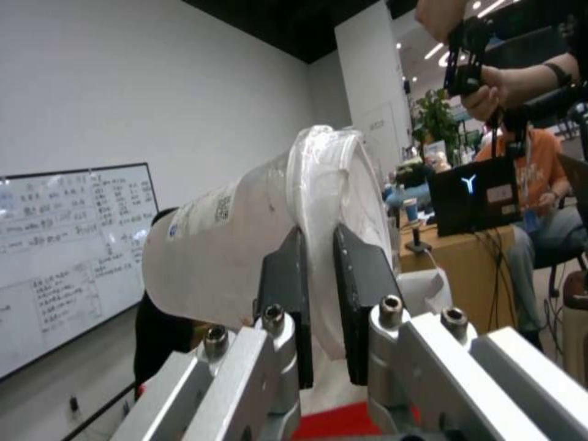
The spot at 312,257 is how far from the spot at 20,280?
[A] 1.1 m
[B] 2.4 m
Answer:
B
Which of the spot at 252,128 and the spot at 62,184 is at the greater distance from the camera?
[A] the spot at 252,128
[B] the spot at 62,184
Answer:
A
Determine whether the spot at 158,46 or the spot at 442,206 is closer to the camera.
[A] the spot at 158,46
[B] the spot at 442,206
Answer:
B
